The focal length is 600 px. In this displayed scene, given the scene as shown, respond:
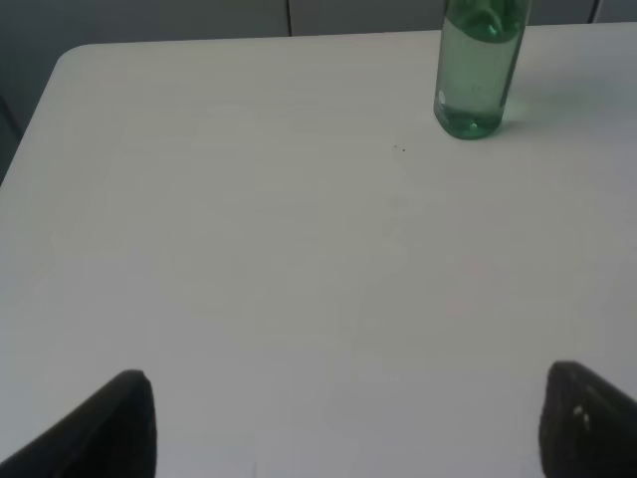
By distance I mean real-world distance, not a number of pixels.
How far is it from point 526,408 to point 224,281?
232mm

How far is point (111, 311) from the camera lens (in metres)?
0.446

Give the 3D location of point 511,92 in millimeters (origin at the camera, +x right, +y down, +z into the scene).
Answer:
(185, -149, 601)

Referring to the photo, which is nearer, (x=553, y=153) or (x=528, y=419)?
(x=528, y=419)

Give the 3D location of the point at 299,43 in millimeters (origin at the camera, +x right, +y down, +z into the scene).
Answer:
(-27, -215, 655)

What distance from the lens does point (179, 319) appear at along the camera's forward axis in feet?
1.448

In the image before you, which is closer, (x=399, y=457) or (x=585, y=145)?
(x=399, y=457)

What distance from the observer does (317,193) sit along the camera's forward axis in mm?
517

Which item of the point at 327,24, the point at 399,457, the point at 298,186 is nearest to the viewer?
the point at 399,457

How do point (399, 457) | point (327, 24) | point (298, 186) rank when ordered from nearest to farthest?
1. point (399, 457)
2. point (298, 186)
3. point (327, 24)

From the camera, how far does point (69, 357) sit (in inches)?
16.64

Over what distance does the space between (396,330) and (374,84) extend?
0.284m

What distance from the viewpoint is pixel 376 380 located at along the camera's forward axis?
16.14 inches

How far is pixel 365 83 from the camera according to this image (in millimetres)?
610

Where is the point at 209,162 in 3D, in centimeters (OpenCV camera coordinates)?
(-10.3, -7.1, 54.1)

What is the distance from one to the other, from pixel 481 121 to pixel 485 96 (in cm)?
2.9

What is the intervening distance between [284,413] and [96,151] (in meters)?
0.306

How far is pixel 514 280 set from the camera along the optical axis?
460mm

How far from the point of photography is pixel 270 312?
0.444 m

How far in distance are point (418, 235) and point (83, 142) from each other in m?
0.317

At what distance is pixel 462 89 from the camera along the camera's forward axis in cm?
52.0

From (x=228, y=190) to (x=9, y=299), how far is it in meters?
0.187
